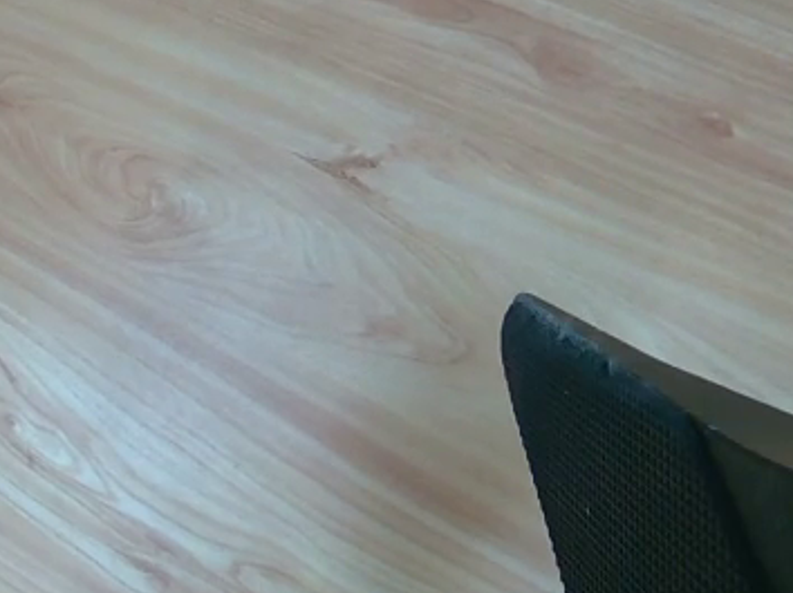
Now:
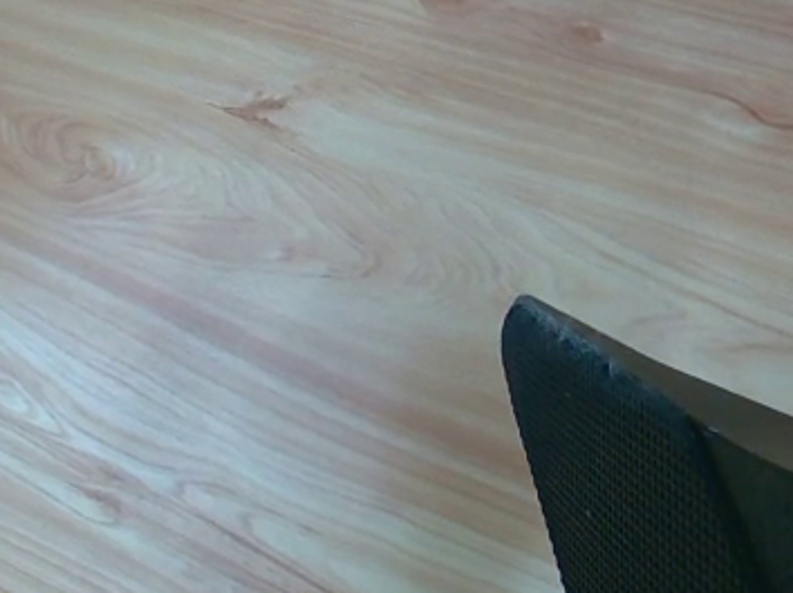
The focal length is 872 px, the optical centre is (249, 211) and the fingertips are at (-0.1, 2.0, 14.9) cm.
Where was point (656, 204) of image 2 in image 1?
[778, 324]
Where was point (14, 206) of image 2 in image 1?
[69, 240]
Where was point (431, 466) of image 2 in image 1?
[511, 576]
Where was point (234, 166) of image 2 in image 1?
[317, 226]
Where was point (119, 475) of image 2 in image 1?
[170, 547]
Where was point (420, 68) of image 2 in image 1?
[529, 142]
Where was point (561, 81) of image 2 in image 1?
[683, 176]
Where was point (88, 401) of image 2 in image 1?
[140, 463]
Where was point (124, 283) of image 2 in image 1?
[187, 339]
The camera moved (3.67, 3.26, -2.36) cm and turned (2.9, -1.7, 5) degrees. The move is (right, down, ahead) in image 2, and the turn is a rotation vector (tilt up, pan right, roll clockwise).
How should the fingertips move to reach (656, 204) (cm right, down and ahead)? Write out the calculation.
Same point in image 1: (778, 324)
Lens distortion: small
Without the rotation = (778, 324) rotated by (-2.9, 1.7, -5) degrees = (828, 323)
Disparity in x = 828 - 656 = 172 px
Pixels from centre = 828 - 249 = 579 px
Depth = (focal length · move right - pixels from centre · move ahead) / disparity = (872 · 3.67 - 579 · (-2.36)) / 172 = (3200.24 - (-1366.44)) / 172 = 4566.68 / 172 = 26.6 cm
Right of the camera = (x - centre x) · depth / focal length = (656 - 249) · 26.6 / 872 = 12.4 cm
Down from the camera = (y - centre y) · depth / focal length = (204 - 211) · 26.6 / 872 = -0.2 cm
From the fingertips = (right, down, depth) - fingertips = (12.4, -0.2, 26.6) - (-0.1, 2.0, 14.9) = (12.5, -2.2, 11.7) cm
Between the fingers? no
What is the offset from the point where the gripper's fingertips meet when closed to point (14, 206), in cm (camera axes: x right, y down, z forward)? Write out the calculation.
Same point in image 1: (69, 240)
Lens distortion: small
Without the rotation = (69, 240) rotated by (-2.9, 1.7, -5) degrees = (100, 298)
Disparity in y = 298 - 206 = 92 px
Pixels from centre = 298 - 211 = 87 px
Depth = (focal length · move down - pixels from centre · move ahead) / disparity = (872 · 3.26 - 87 · (-2.36)) / 92 = (2842.72 - (-205.32)) / 92 = 3048.04 / 92 = 33.1 cm
Right of the camera = (x - centre x) · depth / focal length = (14 - 249) · 33.1 / 872 = -8.9 cm
Down from the camera = (y - centre y) · depth / focal length = (206 - 211) · 33.1 / 872 = -0.2 cm
From the fingertips = (right, down, depth) - fingertips = (-8.9, -0.2, 33.1) - (-0.1, 2.0, 14.9) = (-8.8, -2.2, 18.2) cm
Between the fingers? no
